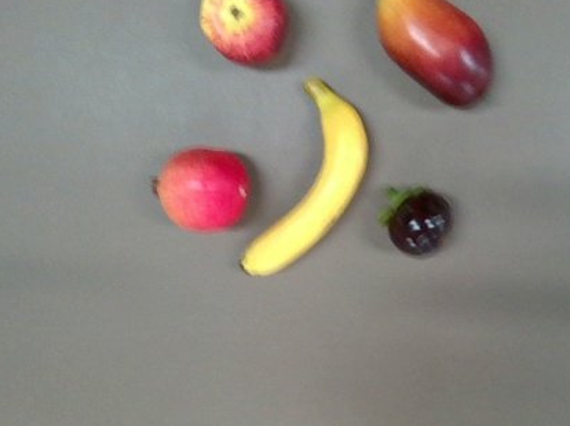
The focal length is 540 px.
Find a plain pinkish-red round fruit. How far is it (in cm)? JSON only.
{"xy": [203, 187], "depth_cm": 45.4}
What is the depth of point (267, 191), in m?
0.520
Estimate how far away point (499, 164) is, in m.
0.499
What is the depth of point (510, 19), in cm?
46.7
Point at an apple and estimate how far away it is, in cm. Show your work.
Position in the image: (244, 18)
Edges: (200, 18), (287, 18)
Apparent size = 287 - 200 = 87 px
True size ≈ 6.9 cm
Depth = focal length · true size / apparent size = 540 · 6.9 / 87 = 42.8 cm
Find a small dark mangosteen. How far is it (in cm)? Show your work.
Position in the image: (419, 219)
Edges: (379, 221), (450, 221)
Apparent size = 450 - 379 = 71 px
True size ≈ 6.4 cm
Depth = focal length · true size / apparent size = 540 · 6.4 / 71 = 48.7 cm
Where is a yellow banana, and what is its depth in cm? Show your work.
Position in the image: (318, 187)
Edges: (285, 266), (345, 99)
Apparent size = √((345 - 285)² + (266 - 99)²) = 177 px
True size ≈ 16.2 cm
Depth = focal length · true size / apparent size = 540 · 16.2 / 177 = 49.4 cm
